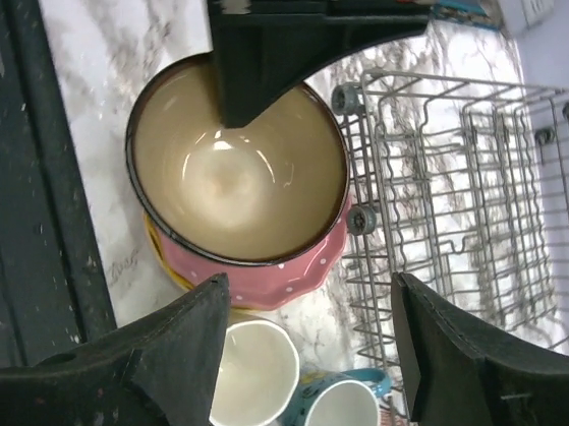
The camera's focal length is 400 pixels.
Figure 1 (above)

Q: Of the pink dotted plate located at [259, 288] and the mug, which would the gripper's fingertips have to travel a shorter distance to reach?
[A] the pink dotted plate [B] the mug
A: [B] the mug
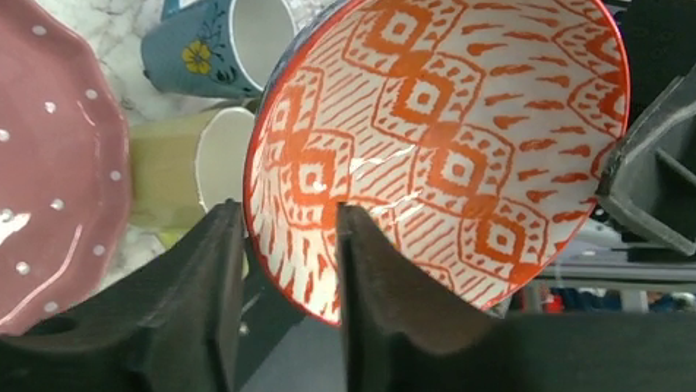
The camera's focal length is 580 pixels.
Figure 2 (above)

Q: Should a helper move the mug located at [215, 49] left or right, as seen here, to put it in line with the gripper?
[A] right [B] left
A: [A] right
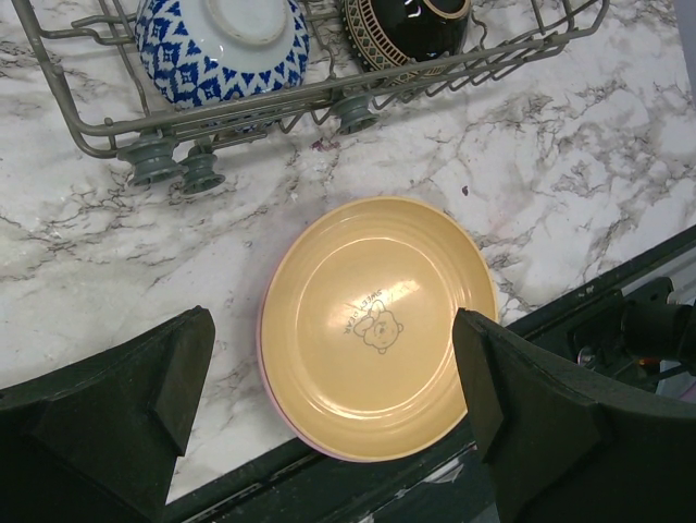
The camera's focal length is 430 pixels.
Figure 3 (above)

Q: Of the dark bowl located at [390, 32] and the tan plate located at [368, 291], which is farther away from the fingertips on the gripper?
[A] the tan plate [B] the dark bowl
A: [B] the dark bowl
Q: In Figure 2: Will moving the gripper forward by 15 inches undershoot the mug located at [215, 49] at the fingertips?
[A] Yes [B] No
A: [B] No
